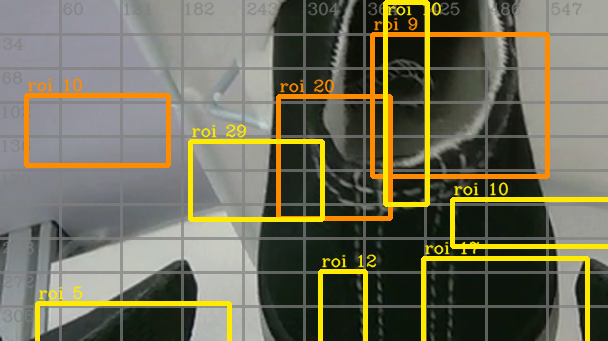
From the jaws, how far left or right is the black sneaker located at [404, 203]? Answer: Something like 0.004 meters to the right.
